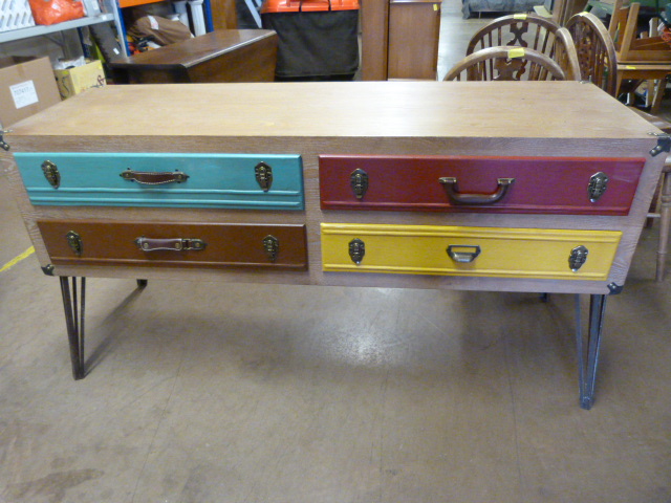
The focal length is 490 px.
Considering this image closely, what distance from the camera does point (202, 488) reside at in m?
1.15

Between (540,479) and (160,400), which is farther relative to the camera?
(160,400)

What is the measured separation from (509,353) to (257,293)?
0.92m

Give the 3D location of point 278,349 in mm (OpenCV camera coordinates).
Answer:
(-185, 317, 1575)

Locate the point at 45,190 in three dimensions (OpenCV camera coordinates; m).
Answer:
(-0.70, -0.15, 1.17)

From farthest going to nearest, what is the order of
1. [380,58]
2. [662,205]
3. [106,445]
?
1. [380,58]
2. [662,205]
3. [106,445]

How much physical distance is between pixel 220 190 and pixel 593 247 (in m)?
0.86

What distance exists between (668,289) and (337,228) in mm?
1416

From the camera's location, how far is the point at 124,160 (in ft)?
3.62

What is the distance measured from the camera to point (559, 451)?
1.21 m

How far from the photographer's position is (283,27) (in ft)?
13.8

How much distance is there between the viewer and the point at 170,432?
4.24ft

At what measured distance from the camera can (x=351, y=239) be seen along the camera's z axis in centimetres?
116

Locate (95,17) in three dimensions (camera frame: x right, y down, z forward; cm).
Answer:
(-155, -152, 316)

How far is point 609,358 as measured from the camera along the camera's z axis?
4.88 ft

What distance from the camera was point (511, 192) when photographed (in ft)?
3.42

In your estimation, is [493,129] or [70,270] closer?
[493,129]

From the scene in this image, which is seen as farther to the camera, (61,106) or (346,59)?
(346,59)

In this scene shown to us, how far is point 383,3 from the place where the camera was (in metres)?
3.85

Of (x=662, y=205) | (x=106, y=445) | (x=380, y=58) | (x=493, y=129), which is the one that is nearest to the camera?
(x=493, y=129)

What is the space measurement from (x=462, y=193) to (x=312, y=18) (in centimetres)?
368

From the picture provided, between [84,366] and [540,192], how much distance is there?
1.40 meters

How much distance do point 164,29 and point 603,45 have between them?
311 cm
